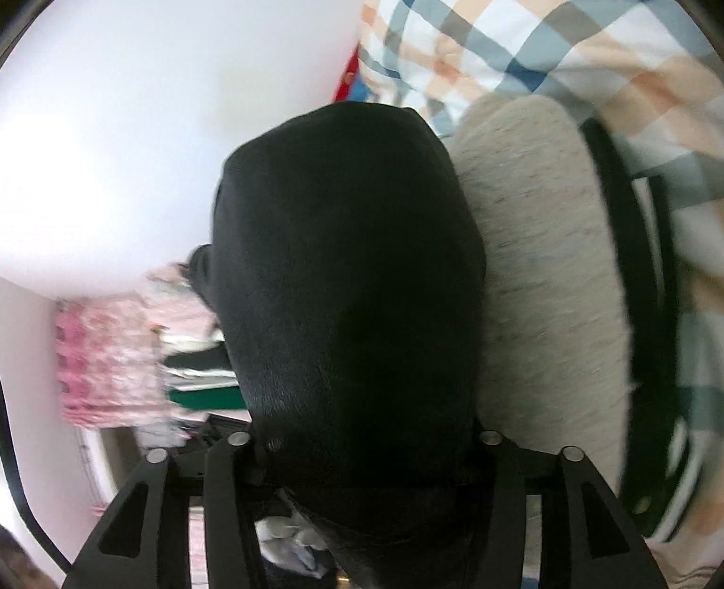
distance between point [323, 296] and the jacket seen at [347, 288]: 0.3 inches
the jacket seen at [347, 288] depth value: 3.1 inches
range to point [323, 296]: 3.2 inches
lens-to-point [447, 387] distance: 3.2 inches
